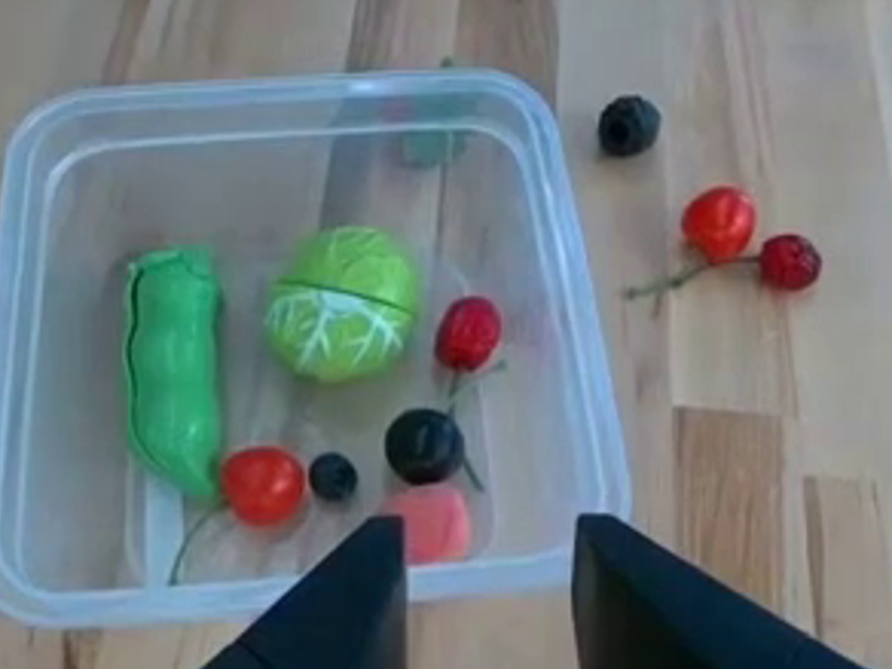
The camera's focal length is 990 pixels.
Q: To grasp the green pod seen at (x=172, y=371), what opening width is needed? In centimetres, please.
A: 3.0 centimetres.
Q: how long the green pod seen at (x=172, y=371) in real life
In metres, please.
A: 0.083 metres.
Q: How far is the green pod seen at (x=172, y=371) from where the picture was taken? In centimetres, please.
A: 31.5 centimetres.
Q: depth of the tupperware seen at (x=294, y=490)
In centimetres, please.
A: 31.4 centimetres.
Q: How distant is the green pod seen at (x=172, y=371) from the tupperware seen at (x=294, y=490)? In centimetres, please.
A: 5.4 centimetres.
